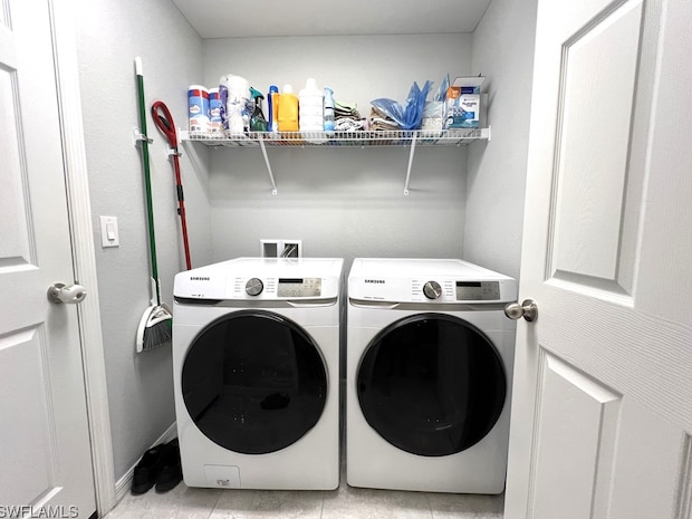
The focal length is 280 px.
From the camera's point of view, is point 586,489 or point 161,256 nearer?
point 586,489

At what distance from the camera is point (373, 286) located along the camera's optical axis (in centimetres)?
111

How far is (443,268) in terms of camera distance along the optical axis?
4.44 ft

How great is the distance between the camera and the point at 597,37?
0.57 m

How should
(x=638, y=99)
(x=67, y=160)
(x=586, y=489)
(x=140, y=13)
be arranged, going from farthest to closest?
(x=140, y=13) > (x=67, y=160) > (x=586, y=489) > (x=638, y=99)

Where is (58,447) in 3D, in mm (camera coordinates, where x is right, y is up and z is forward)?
(-993, -647, 979)

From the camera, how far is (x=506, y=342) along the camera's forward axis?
3.57 feet

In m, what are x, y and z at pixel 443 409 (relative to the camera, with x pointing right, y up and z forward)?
(0.39, -0.60, 1.12)

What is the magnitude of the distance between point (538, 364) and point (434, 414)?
0.53 m

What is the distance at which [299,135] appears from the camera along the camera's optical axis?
5.09 feet

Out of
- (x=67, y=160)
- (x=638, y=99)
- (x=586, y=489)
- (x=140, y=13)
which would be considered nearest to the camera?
(x=638, y=99)

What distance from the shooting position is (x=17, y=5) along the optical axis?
0.83 meters

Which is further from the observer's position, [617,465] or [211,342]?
[211,342]

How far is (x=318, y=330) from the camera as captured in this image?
1108 mm

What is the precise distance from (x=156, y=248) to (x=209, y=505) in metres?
1.19

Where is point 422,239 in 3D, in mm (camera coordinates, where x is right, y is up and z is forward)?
(513, 137, 1865)

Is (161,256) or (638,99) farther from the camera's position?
(161,256)

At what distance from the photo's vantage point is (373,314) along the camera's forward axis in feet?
3.62

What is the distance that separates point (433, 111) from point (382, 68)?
53cm

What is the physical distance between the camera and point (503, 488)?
1237 millimetres

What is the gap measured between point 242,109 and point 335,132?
0.52m

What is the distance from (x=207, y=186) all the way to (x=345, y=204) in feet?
3.03

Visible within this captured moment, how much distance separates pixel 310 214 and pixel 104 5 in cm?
127
